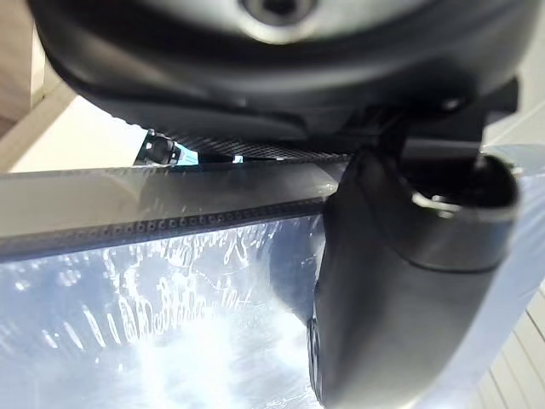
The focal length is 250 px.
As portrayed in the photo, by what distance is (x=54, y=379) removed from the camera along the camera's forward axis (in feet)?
0.290

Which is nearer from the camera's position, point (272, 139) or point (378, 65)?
point (378, 65)

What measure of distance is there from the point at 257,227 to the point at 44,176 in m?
0.068

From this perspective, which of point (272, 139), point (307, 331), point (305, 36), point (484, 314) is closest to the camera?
point (305, 36)

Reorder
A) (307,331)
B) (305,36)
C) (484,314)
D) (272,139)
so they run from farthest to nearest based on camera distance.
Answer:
(484,314), (307,331), (272,139), (305,36)

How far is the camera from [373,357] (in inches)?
2.39

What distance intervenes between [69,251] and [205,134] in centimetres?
4.7

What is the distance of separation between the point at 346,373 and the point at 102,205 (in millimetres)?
83

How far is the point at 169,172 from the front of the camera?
8.8 cm

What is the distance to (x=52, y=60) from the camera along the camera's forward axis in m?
0.050

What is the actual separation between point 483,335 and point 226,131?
183 millimetres

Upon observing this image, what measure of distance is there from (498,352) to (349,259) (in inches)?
7.36

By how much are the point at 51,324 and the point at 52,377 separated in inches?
1.21

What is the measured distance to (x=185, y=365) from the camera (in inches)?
4.05

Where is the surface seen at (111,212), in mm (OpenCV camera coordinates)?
(-50, -1, 74)

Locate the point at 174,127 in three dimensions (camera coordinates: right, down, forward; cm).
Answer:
(-2.7, -2.2, 6.2)

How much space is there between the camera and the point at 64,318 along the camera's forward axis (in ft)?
0.244

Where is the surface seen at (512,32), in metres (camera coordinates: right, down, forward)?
(0.038, -0.030, 0.041)

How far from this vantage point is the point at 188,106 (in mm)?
55

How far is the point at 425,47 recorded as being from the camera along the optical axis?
42 mm

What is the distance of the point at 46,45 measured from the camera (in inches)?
1.89

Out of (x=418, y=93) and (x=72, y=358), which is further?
(x=72, y=358)

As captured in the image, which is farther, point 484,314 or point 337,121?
point 484,314
